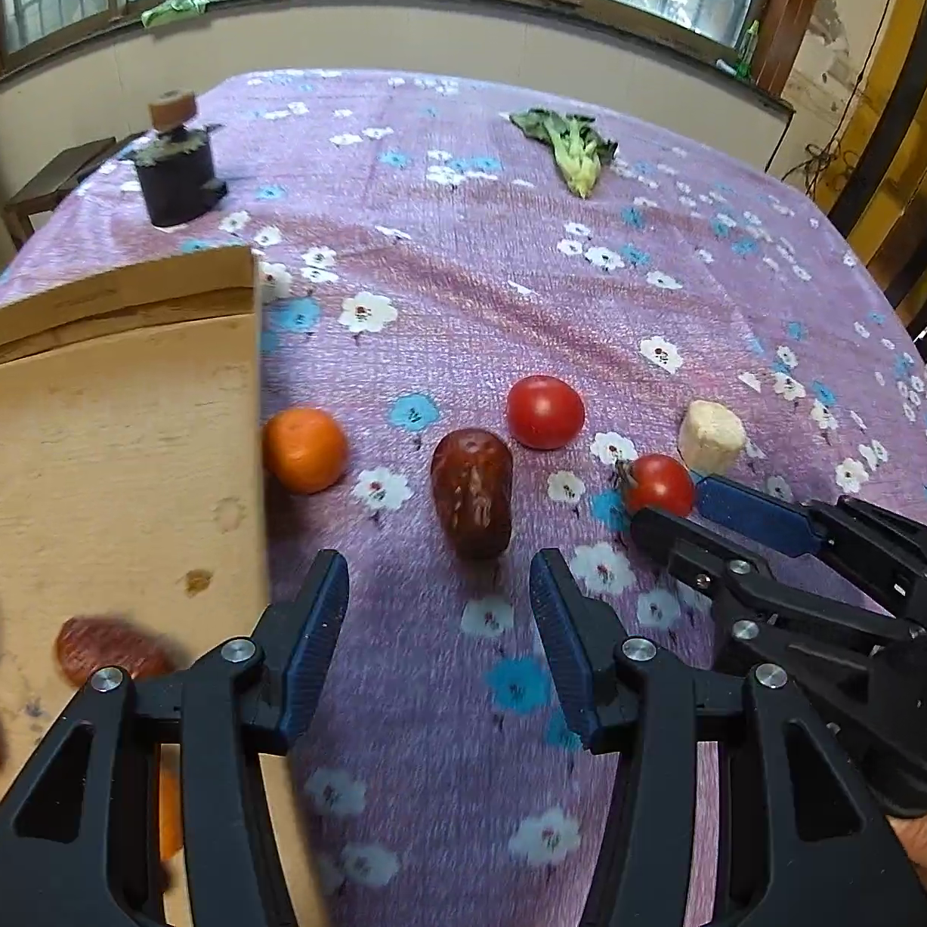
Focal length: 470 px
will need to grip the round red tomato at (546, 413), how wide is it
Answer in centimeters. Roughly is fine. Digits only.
3
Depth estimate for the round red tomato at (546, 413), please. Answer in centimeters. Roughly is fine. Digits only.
18
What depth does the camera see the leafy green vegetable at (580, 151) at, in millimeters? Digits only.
334
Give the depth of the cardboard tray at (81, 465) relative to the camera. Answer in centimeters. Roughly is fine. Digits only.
16
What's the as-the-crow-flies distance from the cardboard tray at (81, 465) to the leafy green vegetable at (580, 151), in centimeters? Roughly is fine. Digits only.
42
